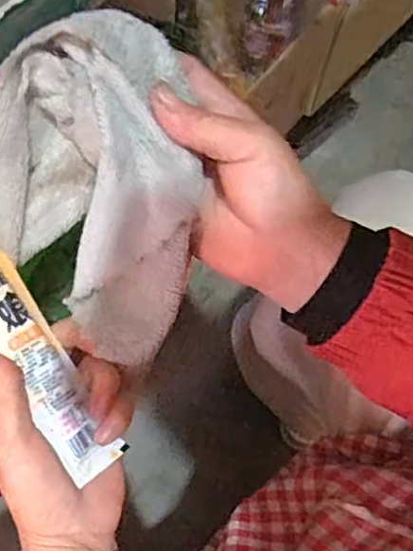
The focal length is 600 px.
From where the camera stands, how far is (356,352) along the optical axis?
0.335 meters

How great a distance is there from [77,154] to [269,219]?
102 mm

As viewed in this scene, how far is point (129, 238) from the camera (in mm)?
307

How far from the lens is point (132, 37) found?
0.982 feet

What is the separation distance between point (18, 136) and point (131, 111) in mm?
61

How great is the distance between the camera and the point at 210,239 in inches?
12.91

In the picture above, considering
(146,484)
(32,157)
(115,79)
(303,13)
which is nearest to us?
(115,79)

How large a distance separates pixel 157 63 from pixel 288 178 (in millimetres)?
82

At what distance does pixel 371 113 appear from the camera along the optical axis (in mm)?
1080

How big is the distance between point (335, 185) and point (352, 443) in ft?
2.103

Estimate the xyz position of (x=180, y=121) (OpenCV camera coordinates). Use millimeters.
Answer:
(-14, -71, 302)

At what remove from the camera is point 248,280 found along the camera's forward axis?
0.329 meters

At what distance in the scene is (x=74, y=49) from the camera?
0.297 m

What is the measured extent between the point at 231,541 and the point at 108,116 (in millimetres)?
299

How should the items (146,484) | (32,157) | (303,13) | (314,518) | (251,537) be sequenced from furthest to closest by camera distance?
(146,484)
(303,13)
(251,537)
(314,518)
(32,157)

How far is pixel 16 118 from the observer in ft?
1.005

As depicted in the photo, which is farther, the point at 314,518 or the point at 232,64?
the point at 232,64

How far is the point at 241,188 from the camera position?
12.31 inches

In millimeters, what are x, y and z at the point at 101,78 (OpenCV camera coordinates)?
(-49, -88, 292)

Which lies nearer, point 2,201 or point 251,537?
point 2,201

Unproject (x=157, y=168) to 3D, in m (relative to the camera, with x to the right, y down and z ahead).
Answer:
(-0.025, -0.050, 0.304)

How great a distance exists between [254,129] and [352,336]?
0.389 feet

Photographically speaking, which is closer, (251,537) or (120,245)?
(120,245)
